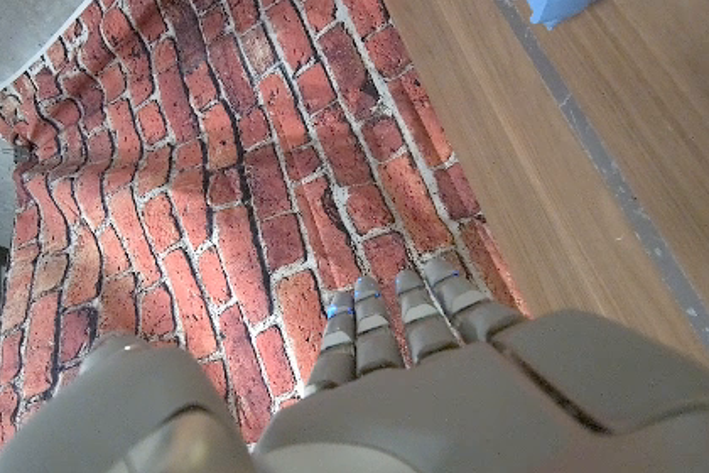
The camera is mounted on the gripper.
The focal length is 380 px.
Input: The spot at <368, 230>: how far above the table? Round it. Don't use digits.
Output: sixteen centimetres
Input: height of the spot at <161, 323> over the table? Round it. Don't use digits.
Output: fifty-three centimetres
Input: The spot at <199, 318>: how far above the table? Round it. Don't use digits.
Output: forty-six centimetres
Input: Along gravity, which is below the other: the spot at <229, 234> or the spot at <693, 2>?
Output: the spot at <693, 2>
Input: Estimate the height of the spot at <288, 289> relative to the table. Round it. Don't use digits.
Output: twenty-nine centimetres
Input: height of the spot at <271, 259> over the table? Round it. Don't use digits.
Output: thirty centimetres
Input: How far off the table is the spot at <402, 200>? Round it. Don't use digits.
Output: nine centimetres
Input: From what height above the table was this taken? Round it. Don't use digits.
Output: seventeen centimetres
